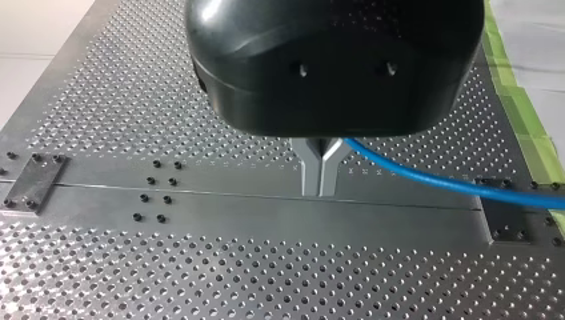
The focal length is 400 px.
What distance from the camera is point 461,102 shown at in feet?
2.206

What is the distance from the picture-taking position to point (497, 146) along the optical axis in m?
0.608

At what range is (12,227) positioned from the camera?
1.667 ft

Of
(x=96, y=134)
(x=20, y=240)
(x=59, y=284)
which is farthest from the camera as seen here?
(x=96, y=134)

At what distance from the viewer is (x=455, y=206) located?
0.538 metres

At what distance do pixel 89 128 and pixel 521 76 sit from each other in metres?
0.730

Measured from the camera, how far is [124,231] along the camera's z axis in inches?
19.96

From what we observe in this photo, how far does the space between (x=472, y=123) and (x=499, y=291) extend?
0.281 m

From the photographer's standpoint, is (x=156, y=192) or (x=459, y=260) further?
(x=156, y=192)

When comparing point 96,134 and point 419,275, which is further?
point 96,134

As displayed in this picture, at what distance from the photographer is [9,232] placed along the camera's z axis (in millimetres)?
503

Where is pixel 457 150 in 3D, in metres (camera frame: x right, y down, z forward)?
(0.253, -0.034, 0.603)

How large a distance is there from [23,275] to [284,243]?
304 millimetres

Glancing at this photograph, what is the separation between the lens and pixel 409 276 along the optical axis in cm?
47.2

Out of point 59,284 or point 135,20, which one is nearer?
point 59,284

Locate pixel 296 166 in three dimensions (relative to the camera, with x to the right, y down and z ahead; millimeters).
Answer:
(13, -9, 579)

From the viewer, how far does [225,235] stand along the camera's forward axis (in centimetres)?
50.5

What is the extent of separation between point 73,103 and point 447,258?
1.981 feet

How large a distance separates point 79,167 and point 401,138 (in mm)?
471

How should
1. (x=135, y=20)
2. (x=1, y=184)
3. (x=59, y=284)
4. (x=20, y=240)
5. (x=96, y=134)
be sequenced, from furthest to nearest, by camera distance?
(x=135, y=20) → (x=96, y=134) → (x=1, y=184) → (x=20, y=240) → (x=59, y=284)

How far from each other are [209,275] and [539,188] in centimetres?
45.3

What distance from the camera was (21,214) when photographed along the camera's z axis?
0.519 m

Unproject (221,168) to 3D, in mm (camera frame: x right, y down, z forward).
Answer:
(-93, -6, 574)
